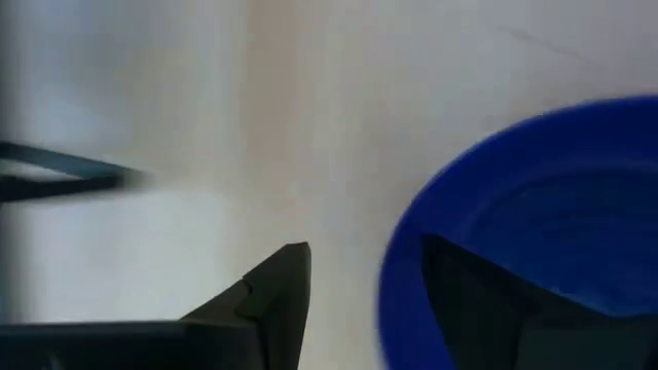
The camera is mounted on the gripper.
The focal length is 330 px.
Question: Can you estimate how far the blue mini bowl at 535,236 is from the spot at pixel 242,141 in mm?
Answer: 136 mm

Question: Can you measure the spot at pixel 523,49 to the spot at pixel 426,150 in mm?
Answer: 47 mm

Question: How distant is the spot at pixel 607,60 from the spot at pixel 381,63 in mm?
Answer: 73 mm

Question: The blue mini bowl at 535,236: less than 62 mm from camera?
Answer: no

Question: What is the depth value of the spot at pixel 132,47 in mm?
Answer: 198 mm

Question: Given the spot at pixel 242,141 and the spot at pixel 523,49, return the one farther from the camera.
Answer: the spot at pixel 242,141

